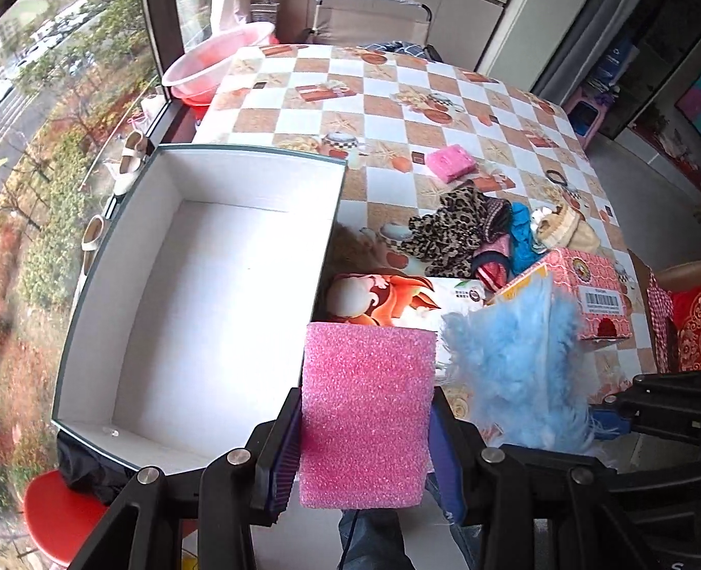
(1) Taking depth into account, what's the distance between the pink basin located at (214, 70) and the pink patterned carton located at (583, 290) (cm)?
Solution: About 96 cm, straight-line.
(2) Tell me which of the small pink sponge located at (449, 162) and the open white box located at (208, 285) is more distant from the lens.
Solution: The small pink sponge is deeper.
(3) Which sits in front relative to the camera, the leopard-print cloth located at (449, 229) or the pink basin located at (214, 70)?
Solution: It's the leopard-print cloth.
(4) Estimate the true distance between the small pink sponge located at (449, 162) and the open white box located at (208, 285). (in cm)
Solution: Looks like 35 cm.
(5) In this picture, how far from the camera is the spot at pixel (266, 285) (cm)?
Solution: 32 cm, roughly.
(6) which of the spot at pixel (373, 357) and the spot at pixel (459, 451) does the camera see from farther away
Solution: The spot at pixel (373, 357) is farther.
(7) Is the blue cloth located at (524, 239) more distant from the camera than 48 cm?
Solution: no
(8) Depth order question: does the pink patterned carton located at (583, 290) come after the spot at pixel (559, 382) going away from the camera?
Solution: yes
